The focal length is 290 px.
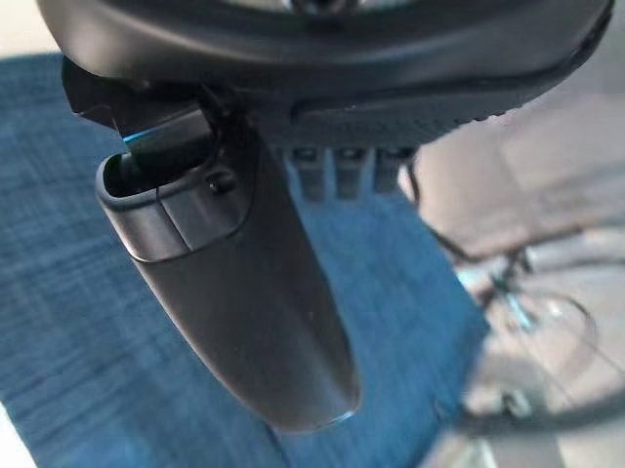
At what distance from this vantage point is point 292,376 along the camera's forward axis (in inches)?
3.19

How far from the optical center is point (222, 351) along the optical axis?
74mm

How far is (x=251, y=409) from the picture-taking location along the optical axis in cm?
8.6

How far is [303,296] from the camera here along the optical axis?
2.97 inches

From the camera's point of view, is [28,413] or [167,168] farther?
[28,413]

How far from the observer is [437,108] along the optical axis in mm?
64

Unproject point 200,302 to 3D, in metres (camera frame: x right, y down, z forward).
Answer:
(-0.025, 0.014, 0.067)

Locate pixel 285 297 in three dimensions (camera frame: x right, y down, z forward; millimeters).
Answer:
(-6, 13, 72)

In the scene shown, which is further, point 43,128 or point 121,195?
point 43,128

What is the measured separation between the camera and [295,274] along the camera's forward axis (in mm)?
74

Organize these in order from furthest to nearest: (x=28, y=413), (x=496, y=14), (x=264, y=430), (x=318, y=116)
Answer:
(x=264, y=430), (x=28, y=413), (x=318, y=116), (x=496, y=14)

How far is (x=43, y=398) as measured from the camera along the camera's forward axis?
14.3 cm

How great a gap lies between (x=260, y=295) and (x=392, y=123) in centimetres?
5.2

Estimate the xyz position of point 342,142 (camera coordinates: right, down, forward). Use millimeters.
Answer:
(9, -28, 83)

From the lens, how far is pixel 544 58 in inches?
2.04

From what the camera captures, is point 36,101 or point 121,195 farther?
point 36,101

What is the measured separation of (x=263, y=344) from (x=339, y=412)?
0.129 ft

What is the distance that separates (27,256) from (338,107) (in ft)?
0.641

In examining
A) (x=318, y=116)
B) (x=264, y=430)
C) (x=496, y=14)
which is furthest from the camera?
(x=264, y=430)

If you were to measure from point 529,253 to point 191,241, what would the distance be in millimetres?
673

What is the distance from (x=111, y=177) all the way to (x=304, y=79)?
45 millimetres

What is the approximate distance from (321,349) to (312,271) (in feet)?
0.073

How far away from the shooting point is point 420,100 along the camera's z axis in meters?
0.061
